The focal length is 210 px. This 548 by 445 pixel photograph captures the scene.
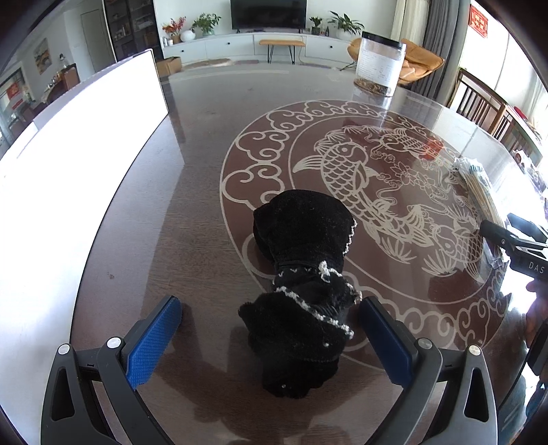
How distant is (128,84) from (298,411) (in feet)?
0.964

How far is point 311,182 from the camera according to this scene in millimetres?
158

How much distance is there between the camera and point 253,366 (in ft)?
0.318

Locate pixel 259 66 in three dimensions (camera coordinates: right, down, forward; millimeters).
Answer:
(-20, -363, 338)

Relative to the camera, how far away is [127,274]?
0.397ft

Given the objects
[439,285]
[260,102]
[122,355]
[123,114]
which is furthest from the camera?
[260,102]

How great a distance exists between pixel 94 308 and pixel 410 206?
262mm

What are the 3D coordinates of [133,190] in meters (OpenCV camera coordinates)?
(-0.121, -0.042, 0.158)

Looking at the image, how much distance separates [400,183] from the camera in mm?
162

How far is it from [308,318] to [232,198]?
4.24 inches

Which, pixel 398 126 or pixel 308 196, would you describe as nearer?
pixel 308 196

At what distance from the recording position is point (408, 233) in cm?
13.6

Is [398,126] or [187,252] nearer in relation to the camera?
[187,252]

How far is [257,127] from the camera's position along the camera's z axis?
0.199 m

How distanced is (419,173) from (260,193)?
16.8 centimetres

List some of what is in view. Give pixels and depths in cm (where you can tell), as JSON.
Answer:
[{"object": "bright white panel", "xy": [68, 171]}, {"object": "black knitted cloth", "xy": [303, 274], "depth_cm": 8.3}]

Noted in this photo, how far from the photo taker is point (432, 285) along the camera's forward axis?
115 millimetres

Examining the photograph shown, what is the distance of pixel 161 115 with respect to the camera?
21.0 cm
